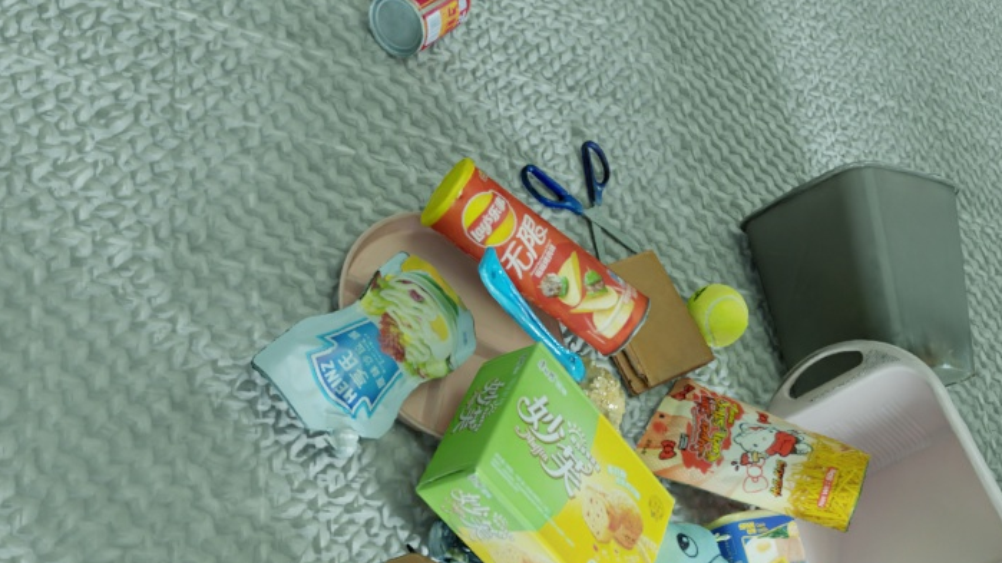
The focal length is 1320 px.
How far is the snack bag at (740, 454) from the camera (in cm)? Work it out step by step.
Opposite edges: (651, 418), (856, 504)
Physical size across the line of sight: about 21.1 cm
Size in the image = sqrt((856 - 651)^2 + (504 - 418)^2) = 222 px
Depth = focal length * physical size / size in the image = 1320 * 21.1 / 222 = 125.5 cm
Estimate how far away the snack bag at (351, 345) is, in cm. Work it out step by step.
Opposite edges: (294, 414), (449, 284)
Physical size across the line of sight: about 16.3 cm
Size in the image = sqrt((449 - 294)^2 + (414 - 284)^2) = 202 px
Depth = focal length * physical size / size in the image = 1320 * 16.3 / 202 = 106.5 cm
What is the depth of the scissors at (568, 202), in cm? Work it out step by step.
Opposite edges: (593, 141), (631, 253)
Physical size across the line of sight: about 12.2 cm
Size in the image = sqrt((631 - 593)^2 + (253 - 141)^2) = 118 px
Depth = focal length * physical size / size in the image = 1320 * 12.2 / 118 = 136.5 cm
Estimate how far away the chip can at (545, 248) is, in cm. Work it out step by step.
Opposite edges: (438, 184), (636, 331)
Physical size across the line of sight: about 22.2 cm
Size in the image = sqrt((636 - 438)^2 + (331 - 184)^2) = 247 px
Depth = focal length * physical size / size in the image = 1320 * 22.2 / 247 = 118.6 cm
